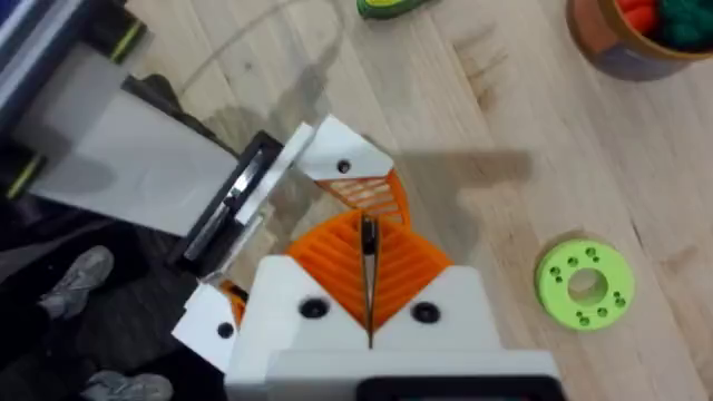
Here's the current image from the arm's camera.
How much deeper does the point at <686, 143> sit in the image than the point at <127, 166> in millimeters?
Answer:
205mm.
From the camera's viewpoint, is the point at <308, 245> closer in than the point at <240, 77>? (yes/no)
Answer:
Yes.
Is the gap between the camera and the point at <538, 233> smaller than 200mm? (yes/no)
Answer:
No.
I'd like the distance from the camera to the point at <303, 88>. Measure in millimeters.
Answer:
430mm.
